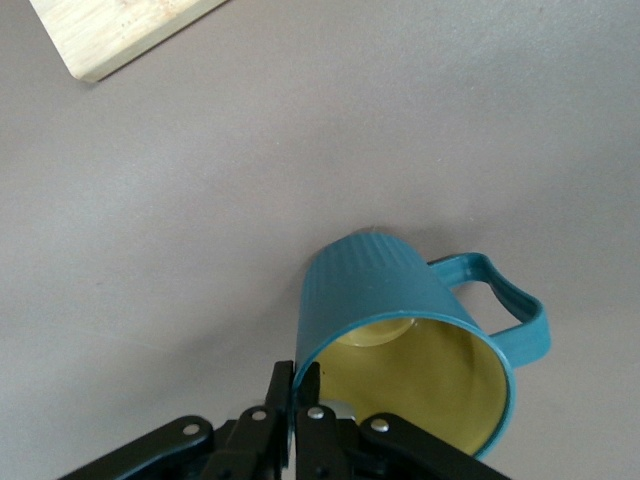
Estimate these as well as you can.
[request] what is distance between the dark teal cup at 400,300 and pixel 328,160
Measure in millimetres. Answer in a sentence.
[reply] The estimated distance from pixel 328,160 to the dark teal cup at 400,300 is 107 millimeters.
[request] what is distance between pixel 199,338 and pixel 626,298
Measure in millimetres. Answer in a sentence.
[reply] The estimated distance from pixel 626,298 to pixel 199,338 is 259 millimeters.
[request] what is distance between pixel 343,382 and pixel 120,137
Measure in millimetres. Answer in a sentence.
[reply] The estimated distance from pixel 120,137 to pixel 343,382 is 192 millimeters.
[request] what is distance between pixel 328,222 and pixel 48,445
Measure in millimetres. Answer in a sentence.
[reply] The estimated distance from pixel 48,445 to pixel 328,222 is 284 millimeters.
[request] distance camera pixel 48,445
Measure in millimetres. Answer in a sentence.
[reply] The distance between the lens and pixel 48,445 is 298 millimeters.
